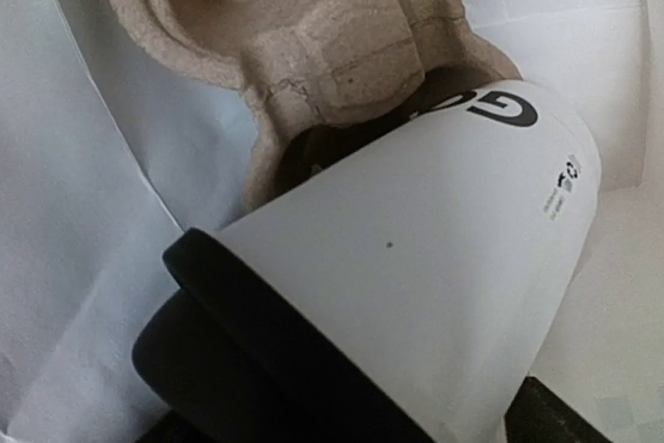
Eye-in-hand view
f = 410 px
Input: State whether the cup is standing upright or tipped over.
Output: The cup is tipped over at an angle.
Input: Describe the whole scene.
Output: A white paper cup with a black lid and dark printing lies at an angle against a brown molded carrier. Pale, creased paper-like surfaces surround them, and dark gripper parts show at the bottom edge.
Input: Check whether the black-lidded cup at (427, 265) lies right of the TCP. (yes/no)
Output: Yes.
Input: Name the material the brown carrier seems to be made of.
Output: Molded paper pulp
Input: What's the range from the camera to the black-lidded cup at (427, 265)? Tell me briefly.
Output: Roughly 72 mm from the viewpoint.
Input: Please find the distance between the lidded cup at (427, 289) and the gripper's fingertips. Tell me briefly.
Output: Something like 45 mm.
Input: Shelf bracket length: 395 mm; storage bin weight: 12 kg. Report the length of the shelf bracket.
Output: 395 mm
